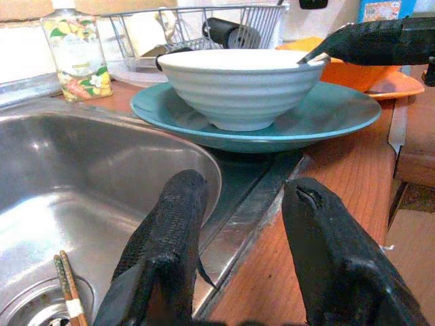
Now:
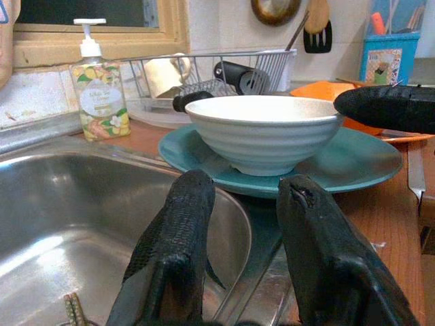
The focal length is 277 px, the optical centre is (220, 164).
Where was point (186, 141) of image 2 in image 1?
[163, 98]
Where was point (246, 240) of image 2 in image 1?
[216, 193]
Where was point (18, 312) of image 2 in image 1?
[6, 268]
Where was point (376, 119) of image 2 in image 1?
moved
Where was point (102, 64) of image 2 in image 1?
[77, 17]
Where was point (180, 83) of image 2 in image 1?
[165, 42]
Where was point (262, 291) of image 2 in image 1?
[222, 237]
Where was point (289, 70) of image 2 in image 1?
[281, 28]
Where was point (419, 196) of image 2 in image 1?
[397, 151]
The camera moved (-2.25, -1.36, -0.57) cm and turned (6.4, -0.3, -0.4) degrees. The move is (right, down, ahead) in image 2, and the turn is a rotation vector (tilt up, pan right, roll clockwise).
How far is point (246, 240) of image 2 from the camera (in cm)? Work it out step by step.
Match in image 1: (216, 193)
Lens distortion: small
Without the rotation = (216, 193) rotated by (-6.4, 0.3, 0.4) degrees = (217, 225)
Shift in x = 217 - 246 = -29 px
Pixels from centre = 217 - 220 = -3 px
Depth = (focal length * move right - pixels from centre * move ahead) / shift = (277 * (-2.25) - (-3) * (-0.57)) / (-29) = (-623.25 - 1.71) / (-29) = -624.96 / (-29) = 21.6 cm
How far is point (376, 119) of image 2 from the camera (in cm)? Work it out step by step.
Match in image 1: it moved, so can't triangulate
Estimated depth ≈ 20.5 cm
